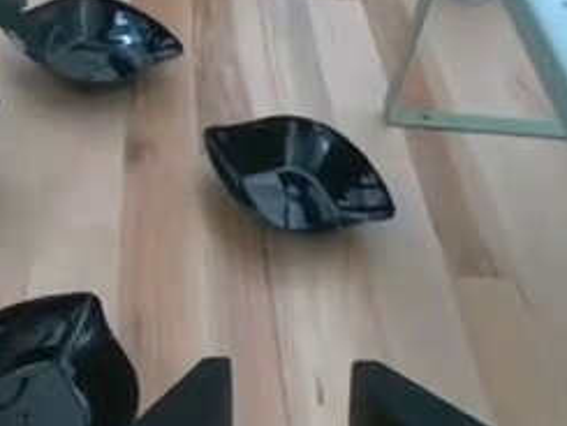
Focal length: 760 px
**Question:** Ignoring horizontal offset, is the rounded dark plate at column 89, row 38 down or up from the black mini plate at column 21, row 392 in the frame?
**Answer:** up

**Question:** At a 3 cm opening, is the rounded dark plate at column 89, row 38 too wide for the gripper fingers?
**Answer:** Yes.

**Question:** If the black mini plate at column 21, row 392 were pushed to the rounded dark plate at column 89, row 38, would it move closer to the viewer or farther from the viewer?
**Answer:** farther

